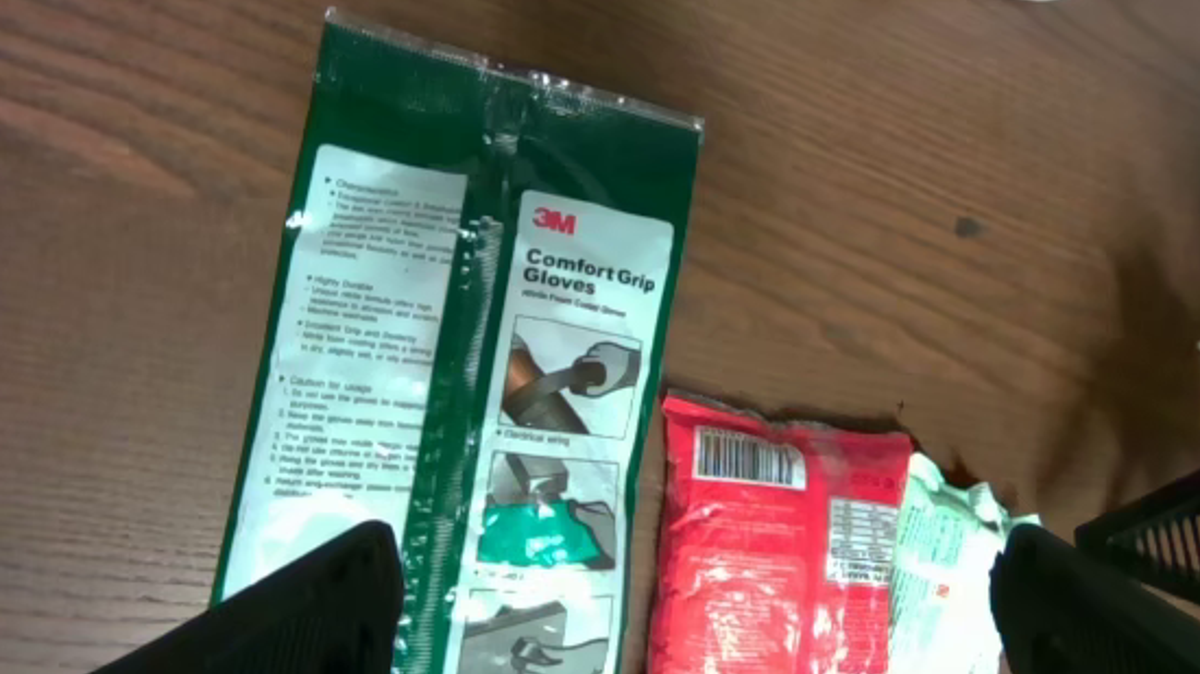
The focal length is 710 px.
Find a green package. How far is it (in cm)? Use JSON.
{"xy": [492, 201], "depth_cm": 25.3}
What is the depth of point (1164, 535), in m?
0.299
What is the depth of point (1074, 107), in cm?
38.9
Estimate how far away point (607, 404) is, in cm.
26.3
